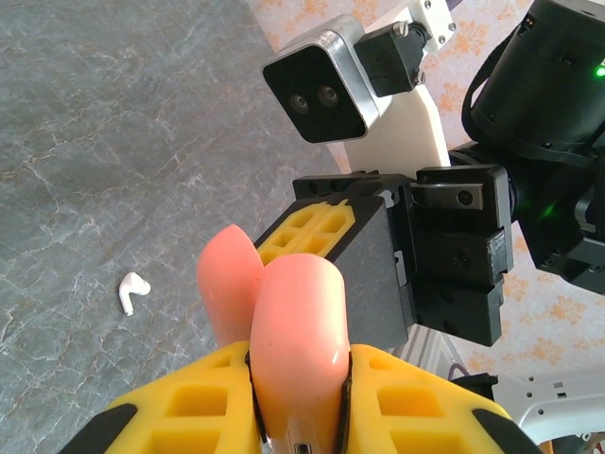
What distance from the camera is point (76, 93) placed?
0.33 meters

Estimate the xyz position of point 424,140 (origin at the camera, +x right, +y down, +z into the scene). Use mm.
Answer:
(53, -36, 154)

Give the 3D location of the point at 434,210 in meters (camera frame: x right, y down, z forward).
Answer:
(0.055, -0.007, 0.150)

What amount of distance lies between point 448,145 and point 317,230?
0.60 metres

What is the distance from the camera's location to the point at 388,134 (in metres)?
0.16

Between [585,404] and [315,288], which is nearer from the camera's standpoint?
[315,288]

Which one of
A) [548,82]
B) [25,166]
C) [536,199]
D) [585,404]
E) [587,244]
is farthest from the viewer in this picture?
[585,404]

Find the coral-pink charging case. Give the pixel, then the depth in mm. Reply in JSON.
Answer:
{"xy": [298, 322], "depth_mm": 72}

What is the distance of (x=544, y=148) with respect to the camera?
174 millimetres

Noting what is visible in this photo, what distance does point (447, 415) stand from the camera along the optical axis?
60 millimetres

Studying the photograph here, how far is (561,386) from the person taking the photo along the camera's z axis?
37.8cm

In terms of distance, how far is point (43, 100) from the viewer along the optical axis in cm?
30.5

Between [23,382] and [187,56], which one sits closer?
[23,382]

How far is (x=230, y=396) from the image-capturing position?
0.215 feet

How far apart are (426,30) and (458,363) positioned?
0.75 metres

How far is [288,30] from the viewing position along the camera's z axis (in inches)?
28.48

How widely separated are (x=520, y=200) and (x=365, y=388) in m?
0.17

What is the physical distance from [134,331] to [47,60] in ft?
0.81
